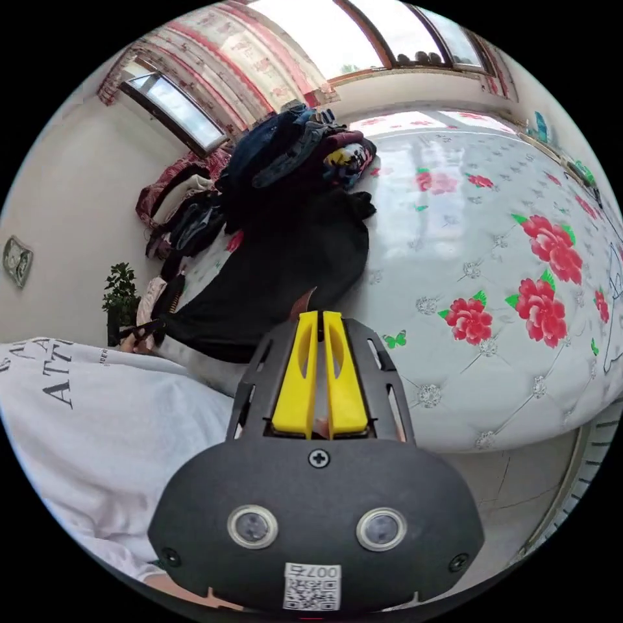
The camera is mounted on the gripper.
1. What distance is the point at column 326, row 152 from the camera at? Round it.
Close to 49 cm.
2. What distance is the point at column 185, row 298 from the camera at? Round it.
Close to 95 cm.
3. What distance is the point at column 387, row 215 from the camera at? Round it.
Close to 46 cm.
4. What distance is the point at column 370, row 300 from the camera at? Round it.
Close to 39 cm.
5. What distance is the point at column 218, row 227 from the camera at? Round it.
Close to 109 cm.
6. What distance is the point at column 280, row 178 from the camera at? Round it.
Close to 63 cm.
